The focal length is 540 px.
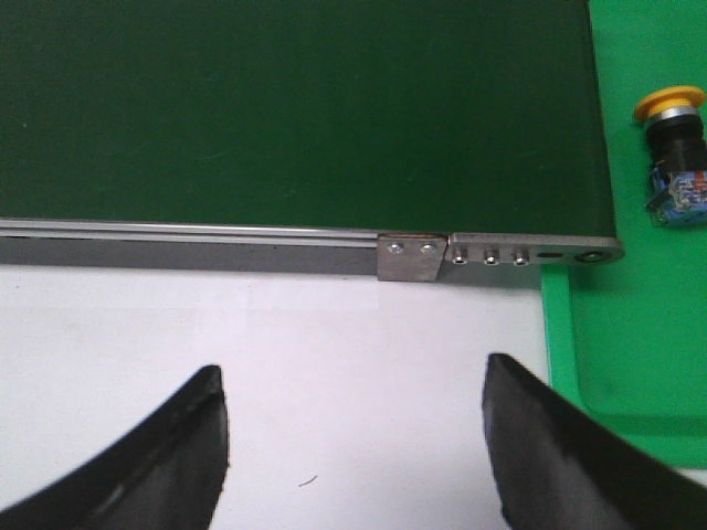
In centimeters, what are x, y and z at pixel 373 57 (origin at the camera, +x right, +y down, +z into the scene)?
(1.3, -10.3, 29.0)

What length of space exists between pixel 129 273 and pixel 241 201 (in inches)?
4.25

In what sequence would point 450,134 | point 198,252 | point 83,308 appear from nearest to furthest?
point 450,134
point 198,252
point 83,308

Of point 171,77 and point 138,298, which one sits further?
point 138,298

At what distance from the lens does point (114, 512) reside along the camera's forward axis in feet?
0.212

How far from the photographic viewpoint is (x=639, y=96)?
0.358m

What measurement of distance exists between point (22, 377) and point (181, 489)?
279 mm

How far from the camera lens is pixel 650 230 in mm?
325

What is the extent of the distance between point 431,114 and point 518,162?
50mm

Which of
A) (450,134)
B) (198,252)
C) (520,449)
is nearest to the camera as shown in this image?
(520,449)

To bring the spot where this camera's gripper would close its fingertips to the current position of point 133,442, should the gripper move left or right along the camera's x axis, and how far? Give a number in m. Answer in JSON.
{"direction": "left", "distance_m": 0.036}

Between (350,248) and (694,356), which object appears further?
(694,356)

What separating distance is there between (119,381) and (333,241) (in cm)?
15.1

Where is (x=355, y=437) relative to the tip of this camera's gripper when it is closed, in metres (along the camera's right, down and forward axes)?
(0.000, 0.068, 0.178)

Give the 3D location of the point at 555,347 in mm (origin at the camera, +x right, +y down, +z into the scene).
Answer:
(103, 48, 275)

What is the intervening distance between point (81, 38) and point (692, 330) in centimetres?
37.2

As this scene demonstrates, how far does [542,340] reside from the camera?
309 millimetres

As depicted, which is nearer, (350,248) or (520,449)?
(520,449)

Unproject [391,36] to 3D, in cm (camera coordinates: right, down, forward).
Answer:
(2.2, -11.6, 29.4)

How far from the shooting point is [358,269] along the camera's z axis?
1.045 ft

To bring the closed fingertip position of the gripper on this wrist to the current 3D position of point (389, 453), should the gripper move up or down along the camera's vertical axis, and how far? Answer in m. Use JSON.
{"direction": "down", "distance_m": 0.075}

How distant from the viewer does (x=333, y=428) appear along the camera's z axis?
29.6 cm

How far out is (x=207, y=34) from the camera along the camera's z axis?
29.7cm

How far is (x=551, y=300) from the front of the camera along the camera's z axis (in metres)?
0.283

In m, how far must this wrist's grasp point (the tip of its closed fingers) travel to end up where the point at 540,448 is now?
0.041

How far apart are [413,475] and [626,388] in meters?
0.124

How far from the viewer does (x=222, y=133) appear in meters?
0.277
